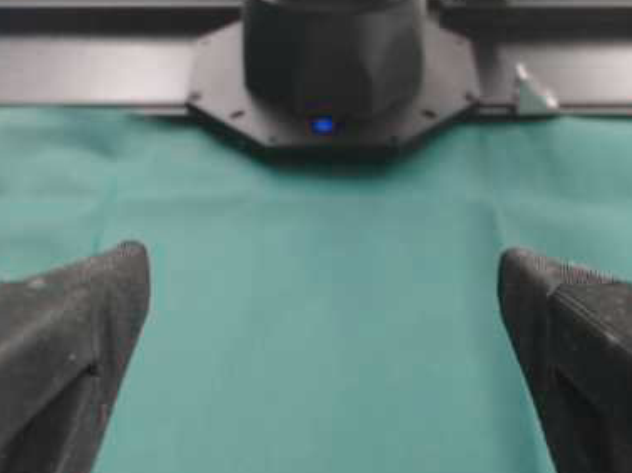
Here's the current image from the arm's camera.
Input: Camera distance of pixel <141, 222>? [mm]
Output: Looks like 631 millimeters.
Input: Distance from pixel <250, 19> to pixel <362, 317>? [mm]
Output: Best guess: 227 millimeters.
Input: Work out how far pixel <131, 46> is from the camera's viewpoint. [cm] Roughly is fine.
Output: The depth is 81 centimeters.
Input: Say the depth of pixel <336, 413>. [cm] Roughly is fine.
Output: Its depth is about 52 centimeters.
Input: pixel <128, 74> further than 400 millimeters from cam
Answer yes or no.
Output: Yes
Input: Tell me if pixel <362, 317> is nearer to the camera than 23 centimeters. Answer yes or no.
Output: No
